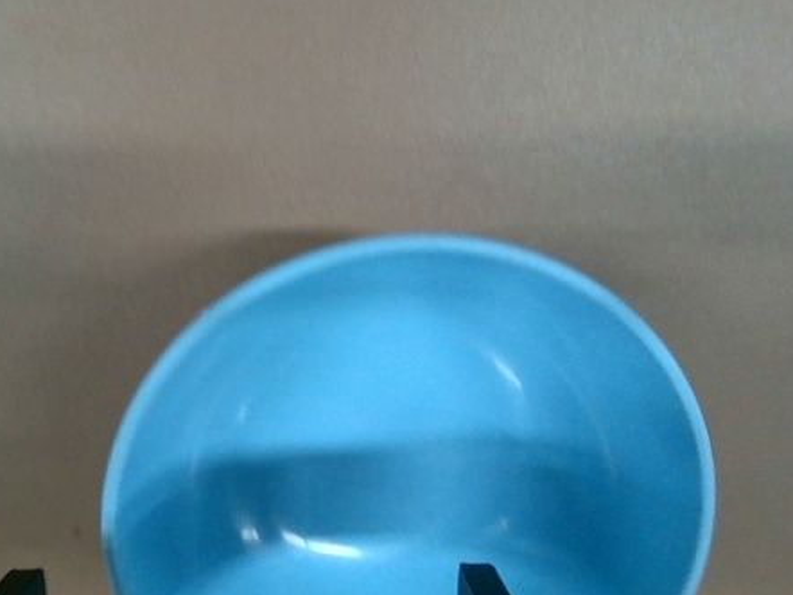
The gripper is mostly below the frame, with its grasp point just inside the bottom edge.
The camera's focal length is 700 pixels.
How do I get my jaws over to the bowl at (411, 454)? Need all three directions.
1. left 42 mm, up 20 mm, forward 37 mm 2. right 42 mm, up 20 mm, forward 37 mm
2. right 42 mm, up 20 mm, forward 37 mm
